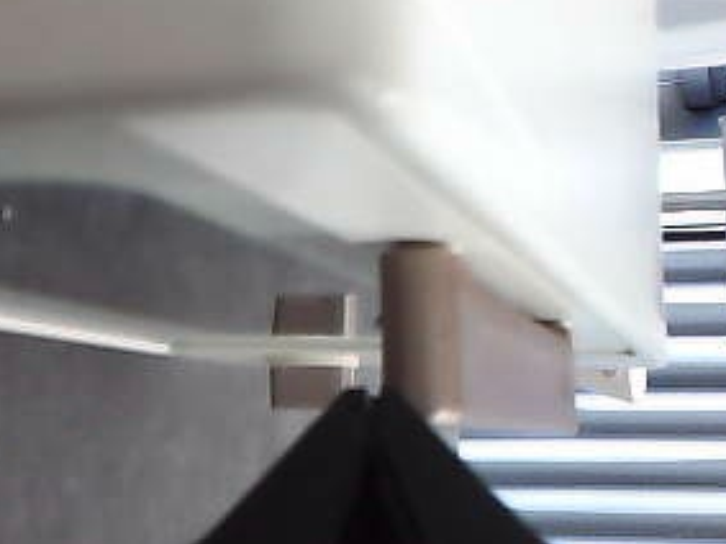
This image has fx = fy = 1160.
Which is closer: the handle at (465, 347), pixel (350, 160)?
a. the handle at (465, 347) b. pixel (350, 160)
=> b
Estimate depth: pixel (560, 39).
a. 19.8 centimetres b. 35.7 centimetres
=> a
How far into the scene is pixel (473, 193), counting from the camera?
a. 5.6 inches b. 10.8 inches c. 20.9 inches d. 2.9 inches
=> a
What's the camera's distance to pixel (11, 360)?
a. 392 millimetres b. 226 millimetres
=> a
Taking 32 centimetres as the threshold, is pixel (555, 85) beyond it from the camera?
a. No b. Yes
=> a
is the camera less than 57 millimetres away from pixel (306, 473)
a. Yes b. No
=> b
